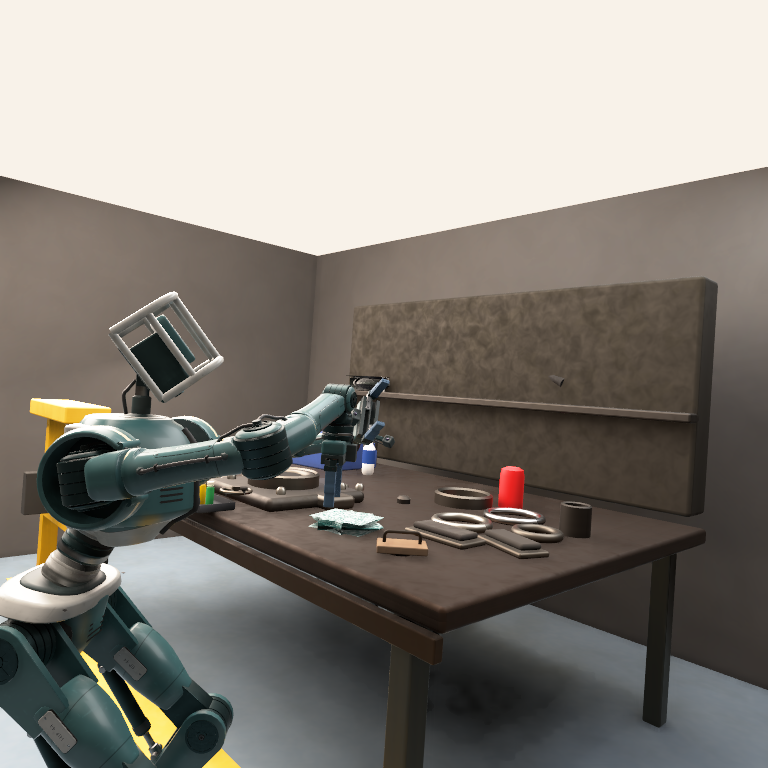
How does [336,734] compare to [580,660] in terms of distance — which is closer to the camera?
[336,734]

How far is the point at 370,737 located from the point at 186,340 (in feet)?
10.751

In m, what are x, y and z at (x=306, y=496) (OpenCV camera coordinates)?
(-0.280, 0.407, 2.157)

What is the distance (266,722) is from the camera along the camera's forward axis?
7.086 ft

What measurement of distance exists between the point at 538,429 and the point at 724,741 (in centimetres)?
140.7

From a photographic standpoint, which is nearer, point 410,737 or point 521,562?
point 410,737

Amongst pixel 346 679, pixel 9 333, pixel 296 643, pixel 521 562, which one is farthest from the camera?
pixel 9 333

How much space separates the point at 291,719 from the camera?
7.186ft

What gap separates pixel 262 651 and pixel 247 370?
8.698 ft

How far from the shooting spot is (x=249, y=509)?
2.090 meters

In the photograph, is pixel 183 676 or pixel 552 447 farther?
pixel 552 447

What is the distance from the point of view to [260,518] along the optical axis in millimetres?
1964

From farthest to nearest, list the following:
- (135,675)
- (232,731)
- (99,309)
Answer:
(99,309), (232,731), (135,675)

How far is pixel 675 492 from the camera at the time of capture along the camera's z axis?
2.431 metres

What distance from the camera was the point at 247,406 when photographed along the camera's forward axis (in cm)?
495.7

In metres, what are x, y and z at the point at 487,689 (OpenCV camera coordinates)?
(0.436, 1.288, 2.515)

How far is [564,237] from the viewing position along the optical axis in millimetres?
3566

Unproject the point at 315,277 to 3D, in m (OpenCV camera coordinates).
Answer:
(-0.617, -0.960, 5.379)

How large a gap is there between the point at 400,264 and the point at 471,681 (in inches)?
117.84

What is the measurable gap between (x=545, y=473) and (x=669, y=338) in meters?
0.839

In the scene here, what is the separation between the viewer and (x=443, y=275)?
4257 mm

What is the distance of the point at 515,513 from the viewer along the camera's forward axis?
7.532ft

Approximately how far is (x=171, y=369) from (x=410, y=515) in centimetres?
119.0
